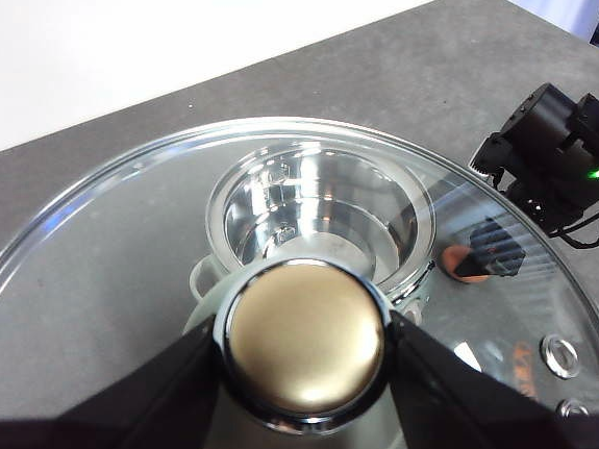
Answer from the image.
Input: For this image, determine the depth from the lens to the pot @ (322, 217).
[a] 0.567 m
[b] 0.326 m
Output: [a] 0.567 m
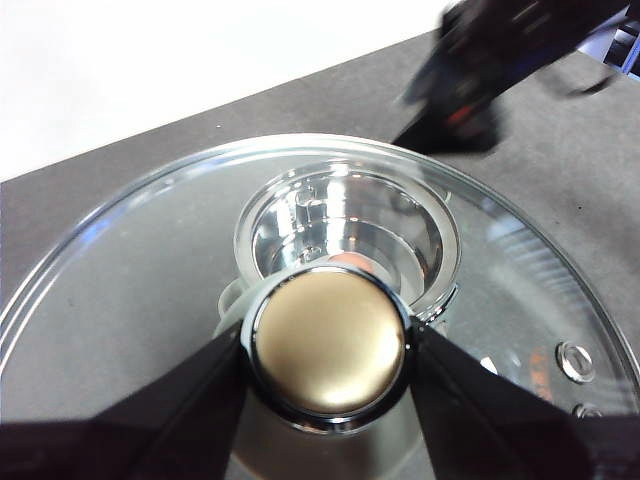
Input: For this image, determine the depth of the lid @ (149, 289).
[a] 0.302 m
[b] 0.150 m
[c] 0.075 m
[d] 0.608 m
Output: [d] 0.608 m
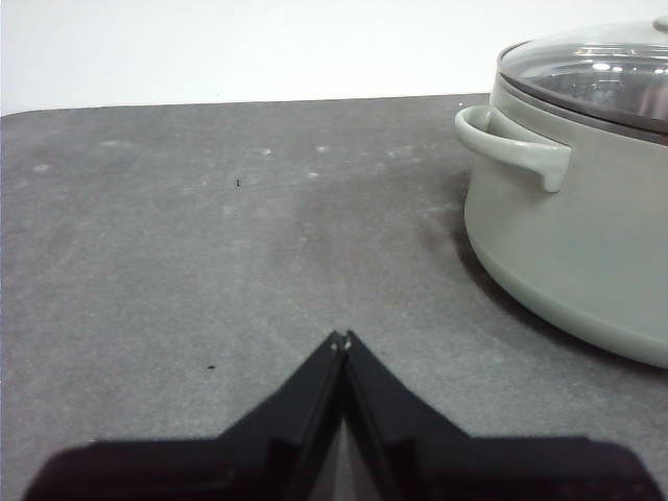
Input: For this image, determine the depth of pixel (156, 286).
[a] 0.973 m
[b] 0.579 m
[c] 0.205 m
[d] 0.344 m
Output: [d] 0.344 m
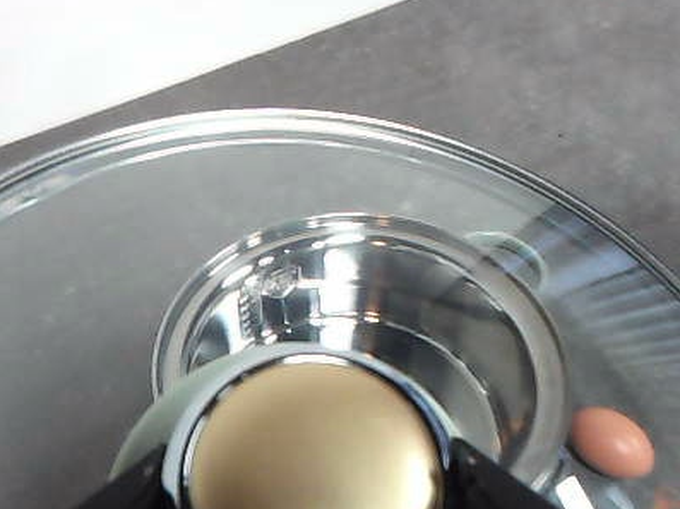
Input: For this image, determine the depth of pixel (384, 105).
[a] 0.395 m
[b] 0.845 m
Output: [b] 0.845 m
